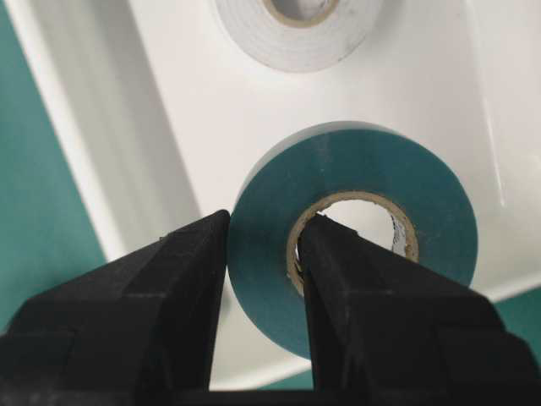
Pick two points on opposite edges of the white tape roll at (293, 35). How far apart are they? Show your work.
Real size ≈ 6.0 cm
Opposite edges: (231, 35), (365, 35)
Size in the image = 365 − 231 = 134 px
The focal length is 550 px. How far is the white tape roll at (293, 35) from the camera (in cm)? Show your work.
Distance from the camera = focal length × real size ÷ size in the image = 550 × 6.0 ÷ 134 = 24.6 cm
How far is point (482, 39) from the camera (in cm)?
27.0
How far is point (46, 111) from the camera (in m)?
0.252
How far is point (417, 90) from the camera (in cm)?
27.4
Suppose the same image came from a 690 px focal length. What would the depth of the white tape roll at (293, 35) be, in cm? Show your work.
Distance from the camera = focal length × real size ÷ size in the image = 690 × 6.0 ÷ 134 = 30.9 cm
